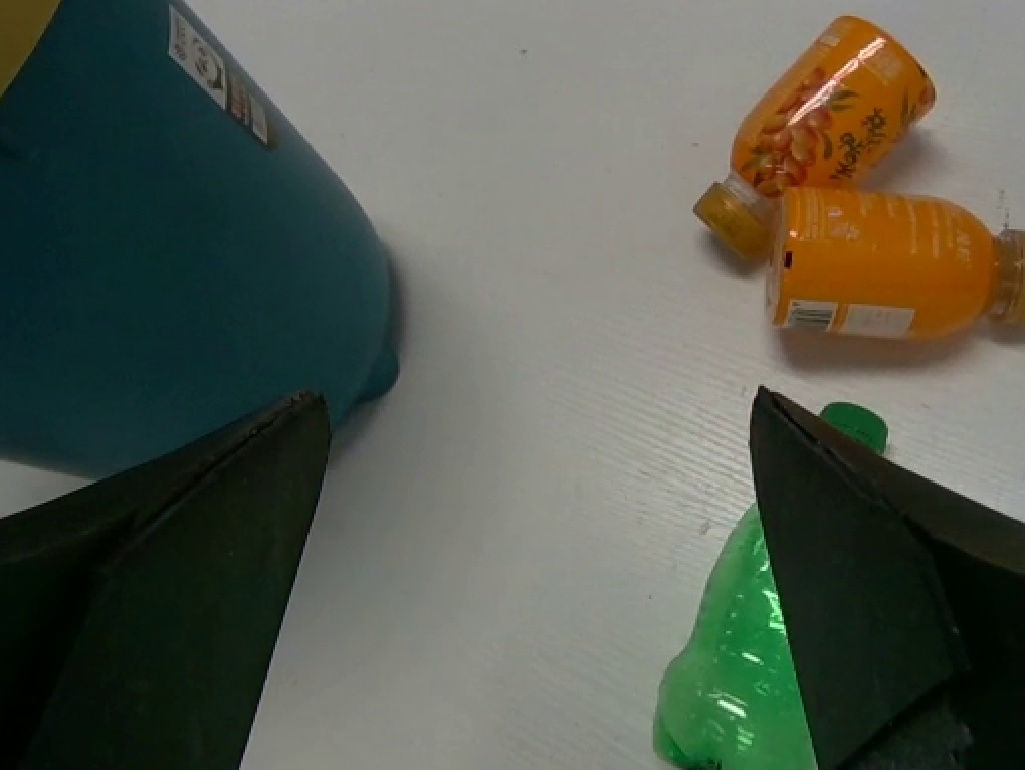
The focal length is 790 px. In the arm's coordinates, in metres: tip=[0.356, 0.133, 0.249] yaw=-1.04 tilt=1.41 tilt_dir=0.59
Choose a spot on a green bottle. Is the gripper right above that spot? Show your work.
Green bottle: pixel (728, 710)
Spot straight below the gripper: (712, 588)
Gap right in the picture ≈ 0.004 m
Gap up in the picture ≈ -0.043 m
Picture right, in the arm's axes = (cos(yaw), sin(yaw)) = (cos(-1.04), sin(-1.04)) = (0.506, -0.862)
Picture up, in the arm's axes = (-sin(yaw), cos(yaw)) = (0.862, 0.506)
Move = gap right · picture right + gap up · picture up = 0.004 · (0.506, -0.862) + (-0.043) · (0.862, 0.506) = (-0.035, -0.025) m
Goal = tip + move = (0.356, 0.133) + (-0.035, -0.025) = (0.321, 0.108) m
Distance to move = √((-0.035)² + (-0.025)²) = 0.043 m
Lined up (within 0.02 m)? 0.043 ≥ 0.02, so no
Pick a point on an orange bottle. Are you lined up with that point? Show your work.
Orange bottle: pixel (867, 264)
Spot straight below the gripper: (712, 588)
Gap right in the picture ≈ 0.077 m
Gap up in the picture ≈ 0.118 m
Picture right, in the arm's axes = (cos(yaw), sin(yaw)) = (cos(-1.04), sin(-1.04)) = (0.506, -0.862)
Picture up, in the arm's axes = (-sin(yaw), cos(yaw)) = (0.862, 0.506)
Move = gap right · picture right + gap up · picture up = 0.077 · (0.506, -0.862) + 0.118 · (0.862, 0.506) = (0.141, -0.007) m
Goal = tip + move = (0.356, 0.133) + (0.141, -0.007) = (0.497, 0.126) m
Distance to move = √(0.141² + (-0.007)²) = 0.141 m
Lined up (within 0.02 m)? 0.141 ≥ 0.02, so no
